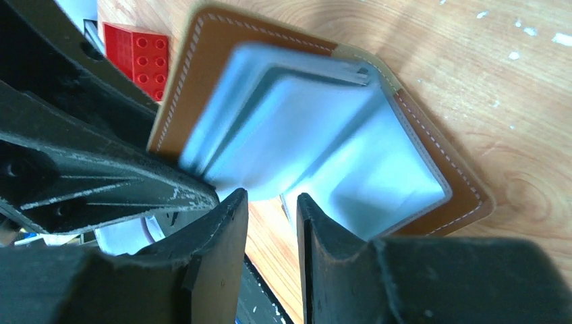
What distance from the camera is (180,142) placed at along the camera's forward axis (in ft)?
0.387

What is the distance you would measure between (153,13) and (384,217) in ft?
0.981

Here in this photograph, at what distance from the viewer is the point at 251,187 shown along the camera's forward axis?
6.00 inches

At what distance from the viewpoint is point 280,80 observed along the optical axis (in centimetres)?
9.6

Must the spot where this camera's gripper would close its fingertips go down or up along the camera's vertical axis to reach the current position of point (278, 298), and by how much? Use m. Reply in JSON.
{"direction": "down", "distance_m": 0.085}

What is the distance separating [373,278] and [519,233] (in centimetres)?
9.8

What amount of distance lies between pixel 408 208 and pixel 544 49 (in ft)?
0.224

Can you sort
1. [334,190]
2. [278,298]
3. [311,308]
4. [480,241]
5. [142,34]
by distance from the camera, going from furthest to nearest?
[142,34] → [278,298] → [334,190] → [311,308] → [480,241]

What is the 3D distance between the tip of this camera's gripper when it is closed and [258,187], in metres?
0.010

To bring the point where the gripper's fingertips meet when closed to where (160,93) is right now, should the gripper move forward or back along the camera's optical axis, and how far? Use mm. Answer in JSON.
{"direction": "forward", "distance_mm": 142}

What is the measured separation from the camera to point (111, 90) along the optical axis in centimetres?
12.3

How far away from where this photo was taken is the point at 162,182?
0.123 metres

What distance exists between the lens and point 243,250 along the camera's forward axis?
137 mm

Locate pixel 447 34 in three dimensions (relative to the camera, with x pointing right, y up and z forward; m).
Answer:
(0.062, 0.047, 0.108)

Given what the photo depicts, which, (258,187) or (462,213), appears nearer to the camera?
(462,213)

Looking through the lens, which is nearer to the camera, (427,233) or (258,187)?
(427,233)

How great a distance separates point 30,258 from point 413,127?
0.120 meters

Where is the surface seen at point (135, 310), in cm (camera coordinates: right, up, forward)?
(-2.3, -2.4, 4.6)

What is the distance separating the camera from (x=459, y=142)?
111 millimetres

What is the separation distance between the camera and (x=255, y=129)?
0.114m

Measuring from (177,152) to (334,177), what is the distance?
0.245 feet

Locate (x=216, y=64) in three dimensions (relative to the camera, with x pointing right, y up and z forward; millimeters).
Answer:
(-22, 32, 95)

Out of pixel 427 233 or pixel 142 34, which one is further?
pixel 142 34

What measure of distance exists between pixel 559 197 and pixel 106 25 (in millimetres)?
382

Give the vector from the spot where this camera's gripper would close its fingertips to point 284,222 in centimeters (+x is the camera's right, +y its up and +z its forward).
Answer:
(0.7, -2.4, 4.7)

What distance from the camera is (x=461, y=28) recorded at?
10.4 cm

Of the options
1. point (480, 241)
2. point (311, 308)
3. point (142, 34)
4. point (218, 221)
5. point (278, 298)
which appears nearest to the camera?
point (480, 241)
